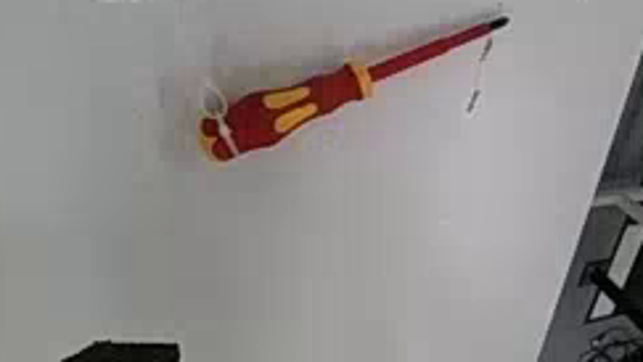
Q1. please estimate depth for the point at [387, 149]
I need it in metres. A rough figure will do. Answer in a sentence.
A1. It's roughly 0.38 meters from the lens.

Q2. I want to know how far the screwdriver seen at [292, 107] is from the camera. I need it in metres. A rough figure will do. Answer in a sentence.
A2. The camera is 0.32 meters from the screwdriver seen at [292, 107].

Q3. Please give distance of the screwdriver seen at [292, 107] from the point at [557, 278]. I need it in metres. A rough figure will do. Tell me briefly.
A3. Around 0.33 meters, point to point.

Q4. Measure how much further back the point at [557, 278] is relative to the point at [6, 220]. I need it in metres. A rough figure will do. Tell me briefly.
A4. Roughly 0.18 meters.

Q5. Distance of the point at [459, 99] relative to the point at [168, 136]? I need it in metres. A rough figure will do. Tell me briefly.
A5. Roughly 0.18 meters.

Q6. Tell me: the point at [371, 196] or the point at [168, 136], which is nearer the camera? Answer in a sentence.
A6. The point at [168, 136] sits closer.

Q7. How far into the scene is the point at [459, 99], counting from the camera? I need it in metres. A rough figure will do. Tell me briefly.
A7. Somewhere near 0.38 meters.

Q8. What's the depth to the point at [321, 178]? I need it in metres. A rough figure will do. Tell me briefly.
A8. Estimated at 0.38 meters.

